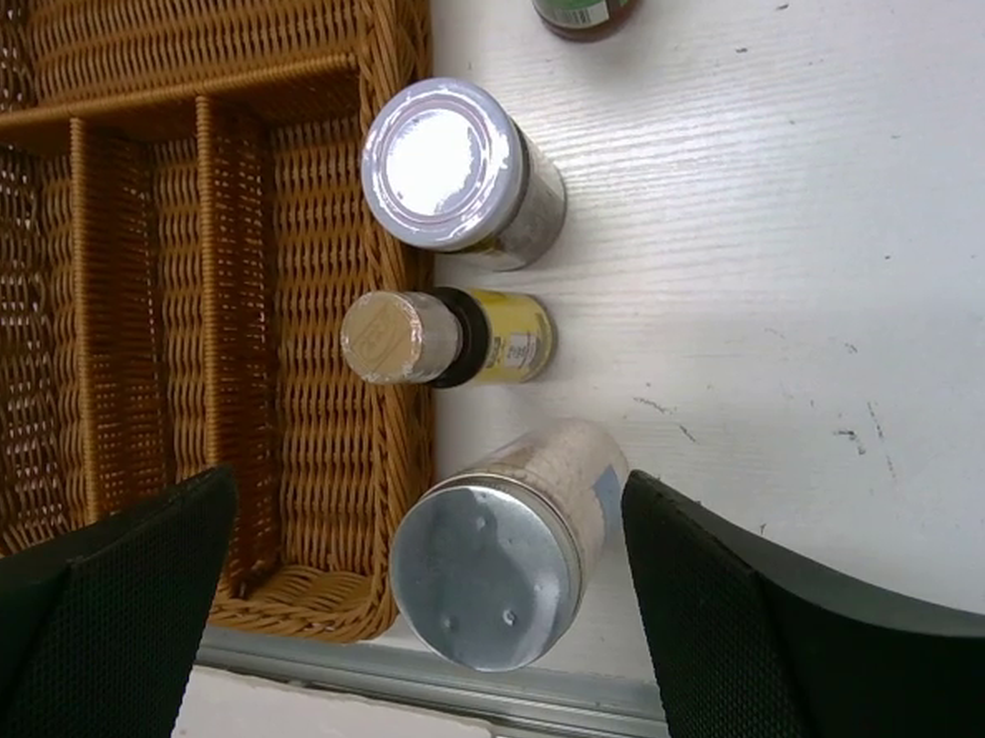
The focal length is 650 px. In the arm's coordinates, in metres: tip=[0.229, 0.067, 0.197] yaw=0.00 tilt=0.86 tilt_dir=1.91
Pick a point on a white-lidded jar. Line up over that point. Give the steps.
White-lidded jar: at (456, 181)
Spot straight below the gripper: (577, 411)
Error right in the image ≈ -0.028 m
Error up in the image ≈ 0.091 m
Image right, in the arm's axes = (cos(yaw), sin(yaw)) = (cos(0.00), sin(0.00)) = (1.000, 0.000)
Image up, in the arm's axes = (-sin(yaw), cos(yaw)) = (0.000, 1.000)
Move = error right × image right + error up × image up = -0.028 × (1.000, 0.000) + 0.091 × (0.000, 1.000) = (-0.028, 0.091) m
Goal = tip + move = (0.229, 0.067) + (-0.028, 0.091) = (0.201, 0.158) m
Distance to move = √((-0.028)² + 0.091²) = 0.095 m
Lined up to begin with (within 0.02 m)? 0.095 ≥ 0.02, so no
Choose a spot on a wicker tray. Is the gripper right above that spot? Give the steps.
Wicker tray: at (164, 241)
Spot straight below the gripper: (577, 411)
Error right in the image ≈ -0.250 m
Error up in the image ≈ 0.094 m
Image right, in the arm's axes = (cos(yaw), sin(yaw)) = (cos(0.00), sin(0.00)) = (1.000, 0.000)
Image up, in the arm's axes = (-sin(yaw), cos(yaw)) = (0.000, 1.000)
Move = error right × image right + error up × image up = -0.250 × (1.000, 0.000) + 0.094 × (0.000, 1.000) = (-0.250, 0.094) m
Goal = tip + move = (0.229, 0.067) + (-0.250, 0.094) = (-0.021, 0.161) m
Distance to move = √((-0.250)² + 0.094²) = 0.267 m
Lined up (within 0.02 m)? 0.267 ≥ 0.02, so no
